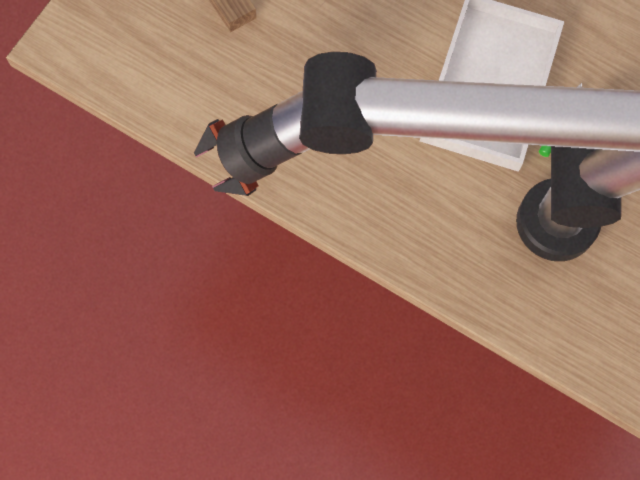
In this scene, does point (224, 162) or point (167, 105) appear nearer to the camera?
point (224, 162)

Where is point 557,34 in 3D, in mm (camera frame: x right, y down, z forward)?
(321, -278, 1452)

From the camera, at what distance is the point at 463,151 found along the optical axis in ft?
4.660

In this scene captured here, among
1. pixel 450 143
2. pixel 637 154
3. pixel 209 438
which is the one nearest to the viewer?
pixel 637 154

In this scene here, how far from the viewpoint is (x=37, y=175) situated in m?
2.346

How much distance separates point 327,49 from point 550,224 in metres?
0.392

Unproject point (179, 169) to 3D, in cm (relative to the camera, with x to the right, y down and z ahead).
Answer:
(-30.8, -15.4, 235.4)

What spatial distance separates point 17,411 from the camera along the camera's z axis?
2.195 metres

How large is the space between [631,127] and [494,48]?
434 mm

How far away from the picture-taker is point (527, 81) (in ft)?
4.787

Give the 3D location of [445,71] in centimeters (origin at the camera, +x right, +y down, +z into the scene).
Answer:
(16.7, -22.5, 143.4)

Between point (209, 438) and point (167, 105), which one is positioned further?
point (209, 438)

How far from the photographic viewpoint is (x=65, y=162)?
2.356 m

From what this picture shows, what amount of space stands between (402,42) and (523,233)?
319 millimetres

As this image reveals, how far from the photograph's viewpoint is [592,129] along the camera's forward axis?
108.4 centimetres

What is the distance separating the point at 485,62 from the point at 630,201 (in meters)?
0.270

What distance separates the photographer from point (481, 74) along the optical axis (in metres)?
1.461

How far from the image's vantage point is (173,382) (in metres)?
2.216

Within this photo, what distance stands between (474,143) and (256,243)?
94.8 centimetres

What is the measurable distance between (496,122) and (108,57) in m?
0.606

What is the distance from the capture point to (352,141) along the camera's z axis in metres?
1.162

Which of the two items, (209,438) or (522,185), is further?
(209,438)

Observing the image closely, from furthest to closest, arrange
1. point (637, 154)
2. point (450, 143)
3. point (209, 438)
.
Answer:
point (209, 438) > point (450, 143) > point (637, 154)
